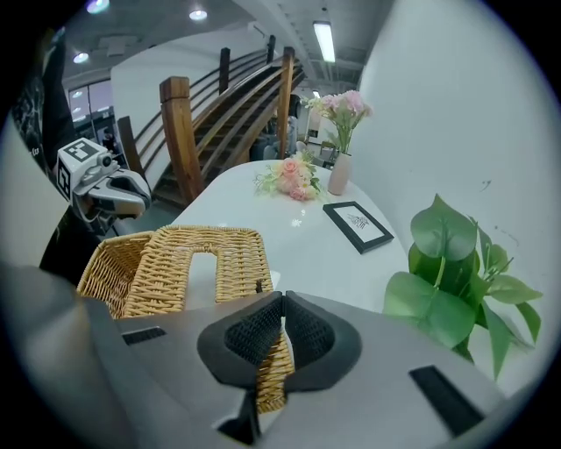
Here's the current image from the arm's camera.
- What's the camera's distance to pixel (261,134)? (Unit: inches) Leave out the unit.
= 75.0
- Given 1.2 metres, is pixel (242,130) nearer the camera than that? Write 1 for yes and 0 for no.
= 0
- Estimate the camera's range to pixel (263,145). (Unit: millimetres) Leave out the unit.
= 1858
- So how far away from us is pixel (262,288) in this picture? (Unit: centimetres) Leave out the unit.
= 12.5
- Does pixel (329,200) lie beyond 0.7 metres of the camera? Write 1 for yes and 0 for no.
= 0
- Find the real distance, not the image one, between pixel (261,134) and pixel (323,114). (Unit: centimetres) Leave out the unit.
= 207.8
